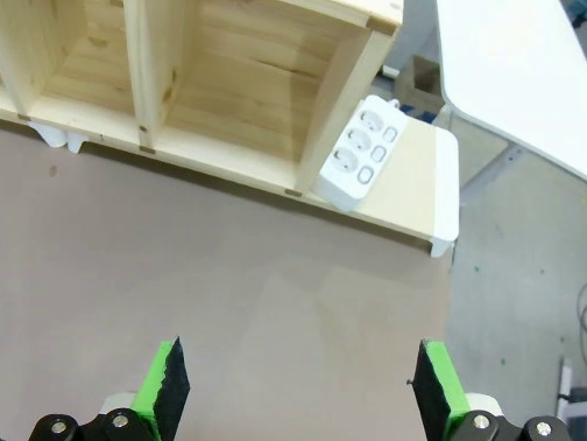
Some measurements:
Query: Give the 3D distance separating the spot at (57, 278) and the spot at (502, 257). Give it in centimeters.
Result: Around 181.5 cm.
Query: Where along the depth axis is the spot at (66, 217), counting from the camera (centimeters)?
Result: Around 50.1 cm.
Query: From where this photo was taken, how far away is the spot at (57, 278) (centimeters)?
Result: Around 46.7 cm.
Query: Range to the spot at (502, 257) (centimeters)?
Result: Around 177.5 cm.
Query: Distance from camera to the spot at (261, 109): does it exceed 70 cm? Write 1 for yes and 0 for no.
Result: 0
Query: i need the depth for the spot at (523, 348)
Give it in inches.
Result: Around 63.4 in.
